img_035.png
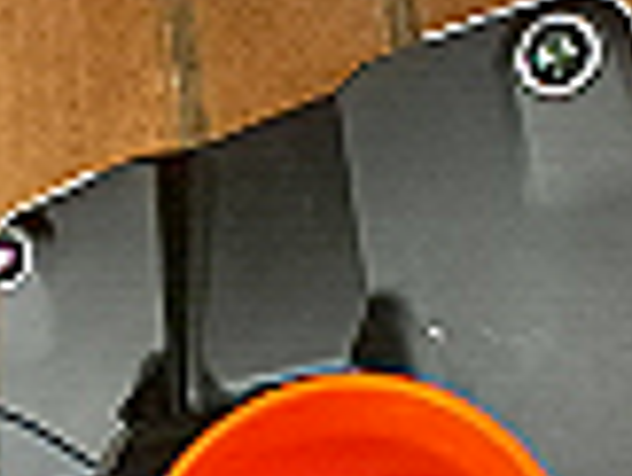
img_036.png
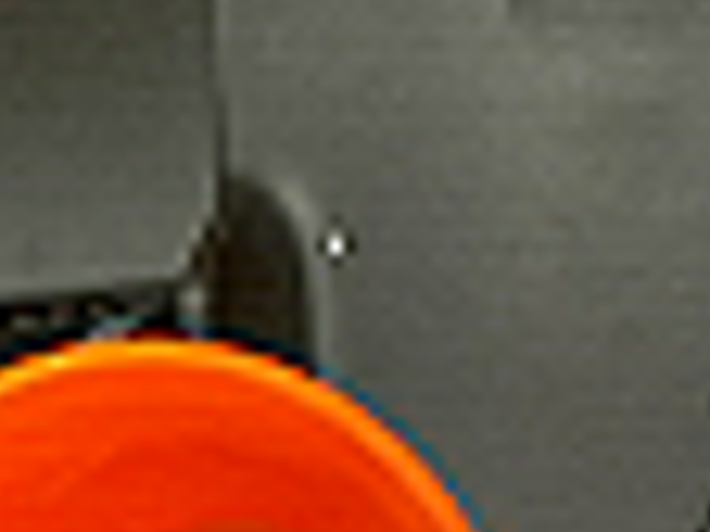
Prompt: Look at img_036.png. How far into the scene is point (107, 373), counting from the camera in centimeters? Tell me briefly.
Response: Point (107, 373) appears at a camera distance of 13.1 cm.

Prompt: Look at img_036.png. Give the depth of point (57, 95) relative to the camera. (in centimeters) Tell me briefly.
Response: The photo places point (57, 95) at a depth of 54.8 cm.

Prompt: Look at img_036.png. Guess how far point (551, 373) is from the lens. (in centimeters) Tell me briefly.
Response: From the lens, point (551, 373) is about 41.9 cm away.

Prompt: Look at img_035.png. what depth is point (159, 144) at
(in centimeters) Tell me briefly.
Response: The camera sees point (159, 144) at a depth of 100.6 cm.

